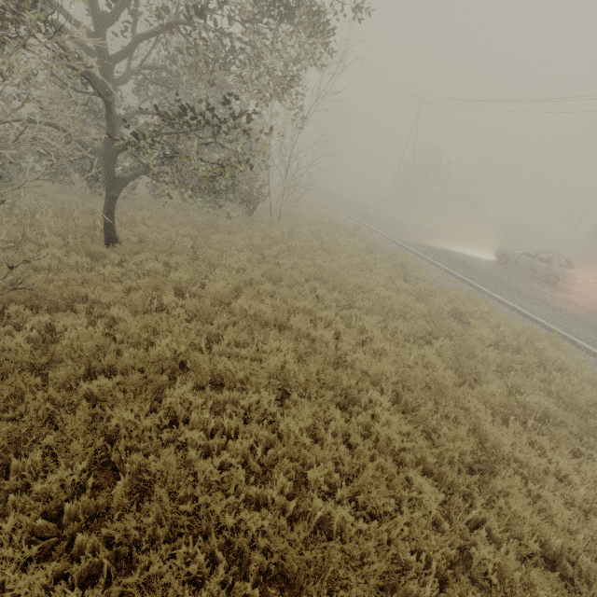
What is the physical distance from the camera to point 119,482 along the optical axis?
3482 millimetres

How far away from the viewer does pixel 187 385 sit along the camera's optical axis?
4.75 meters

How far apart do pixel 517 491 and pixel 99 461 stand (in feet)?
18.7

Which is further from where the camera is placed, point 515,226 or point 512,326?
point 515,226

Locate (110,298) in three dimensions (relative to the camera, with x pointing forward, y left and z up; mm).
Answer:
(6652, 4189, -10)

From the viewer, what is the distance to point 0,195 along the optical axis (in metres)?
4.50

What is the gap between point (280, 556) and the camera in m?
3.07

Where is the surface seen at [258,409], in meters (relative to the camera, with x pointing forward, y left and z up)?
(4.87, 0.65, -1.82)

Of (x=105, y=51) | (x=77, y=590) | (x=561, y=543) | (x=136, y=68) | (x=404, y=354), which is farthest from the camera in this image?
(x=136, y=68)

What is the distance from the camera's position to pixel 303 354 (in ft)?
20.8

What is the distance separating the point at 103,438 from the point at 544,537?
230 inches

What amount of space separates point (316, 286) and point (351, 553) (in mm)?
7313

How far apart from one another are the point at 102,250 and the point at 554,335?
13.0m

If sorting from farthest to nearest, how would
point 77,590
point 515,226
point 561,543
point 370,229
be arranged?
point 515,226
point 370,229
point 561,543
point 77,590

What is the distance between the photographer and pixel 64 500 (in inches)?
138

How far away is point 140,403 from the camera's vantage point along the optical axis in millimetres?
4422

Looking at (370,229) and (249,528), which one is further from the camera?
(370,229)

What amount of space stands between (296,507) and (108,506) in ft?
7.28

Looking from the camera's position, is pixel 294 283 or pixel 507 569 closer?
pixel 507 569

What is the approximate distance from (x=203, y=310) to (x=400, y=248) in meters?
13.6

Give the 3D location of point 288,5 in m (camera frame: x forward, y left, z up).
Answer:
(6.93, 0.23, 6.81)

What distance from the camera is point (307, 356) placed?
20.9 ft
